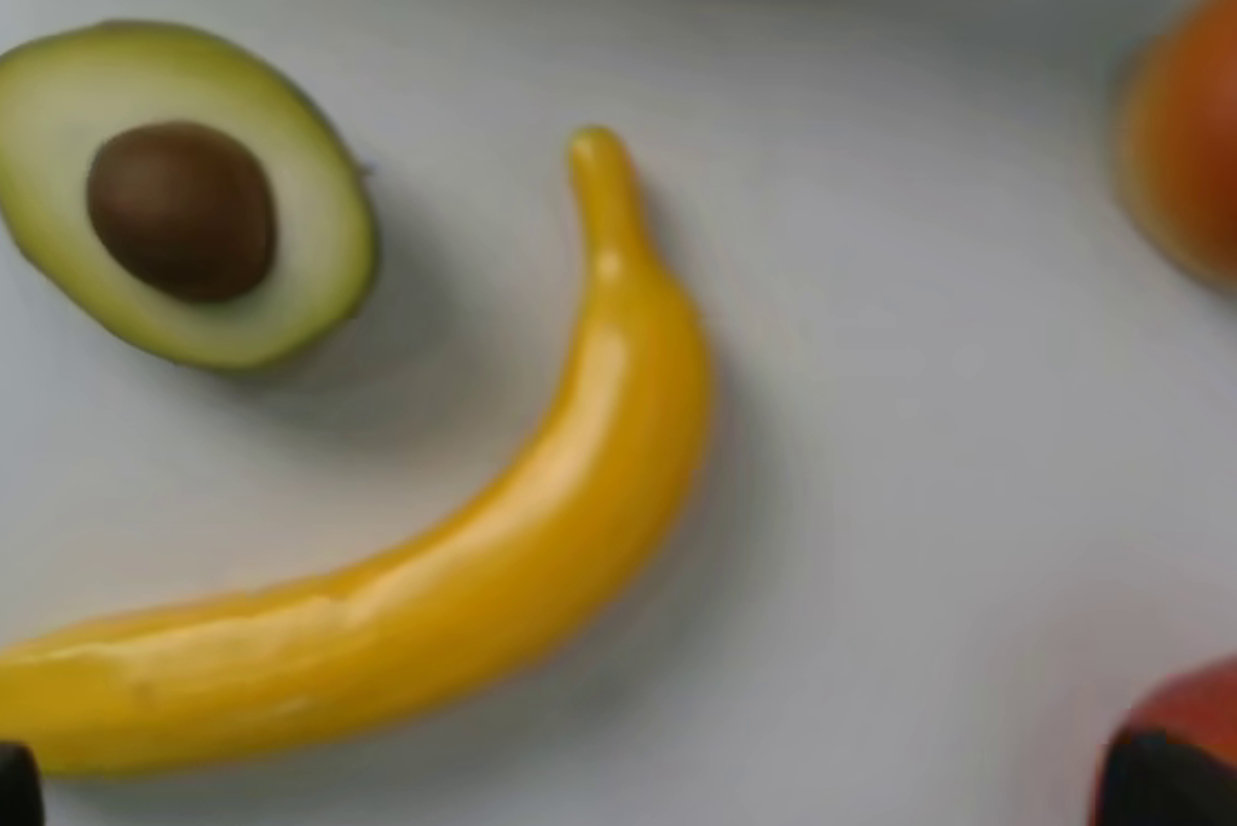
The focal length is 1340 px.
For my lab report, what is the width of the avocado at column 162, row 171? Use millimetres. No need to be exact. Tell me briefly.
About 61 mm across.

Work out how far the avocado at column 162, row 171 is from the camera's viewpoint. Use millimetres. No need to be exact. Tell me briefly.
244 mm from the camera.

